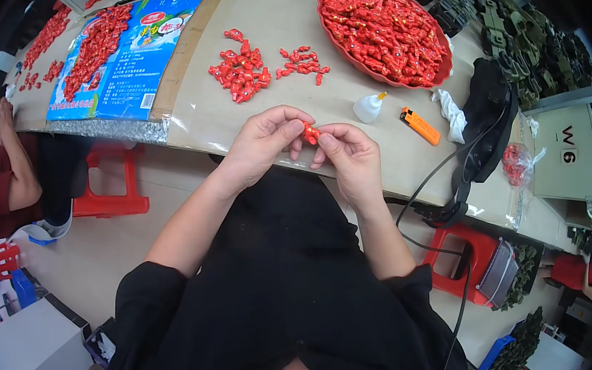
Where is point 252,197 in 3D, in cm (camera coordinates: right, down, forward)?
(-8.6, 2.5, 43.9)

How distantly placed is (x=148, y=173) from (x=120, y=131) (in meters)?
0.853

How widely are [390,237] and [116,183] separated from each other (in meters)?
1.434

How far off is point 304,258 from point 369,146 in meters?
0.151

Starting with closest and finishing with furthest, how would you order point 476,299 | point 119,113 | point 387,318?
point 387,318, point 119,113, point 476,299

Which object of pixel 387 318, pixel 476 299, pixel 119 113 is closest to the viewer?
pixel 387 318

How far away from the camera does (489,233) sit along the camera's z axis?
0.810 metres

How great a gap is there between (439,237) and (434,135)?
2.930 ft

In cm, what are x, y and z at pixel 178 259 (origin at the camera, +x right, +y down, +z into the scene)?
(-16.0, 9.9, 25.9)

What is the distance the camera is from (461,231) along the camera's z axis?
0.881 metres

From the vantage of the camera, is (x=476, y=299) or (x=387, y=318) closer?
(x=387, y=318)

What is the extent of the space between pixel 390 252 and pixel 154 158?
1128 mm

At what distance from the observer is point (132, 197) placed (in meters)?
0.897

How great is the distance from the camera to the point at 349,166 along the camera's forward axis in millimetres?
246

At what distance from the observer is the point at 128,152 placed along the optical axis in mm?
915

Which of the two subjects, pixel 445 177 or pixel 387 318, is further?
pixel 445 177

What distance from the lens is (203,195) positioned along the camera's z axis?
25.7cm

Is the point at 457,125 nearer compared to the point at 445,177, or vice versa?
the point at 457,125

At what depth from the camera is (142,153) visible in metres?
0.949

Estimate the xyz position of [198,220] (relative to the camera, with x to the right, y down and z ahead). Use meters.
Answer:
(-0.124, 0.044, 0.261)

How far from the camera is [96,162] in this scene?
3.326 feet

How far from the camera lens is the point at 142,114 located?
278 mm

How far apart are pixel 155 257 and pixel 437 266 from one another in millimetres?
1267
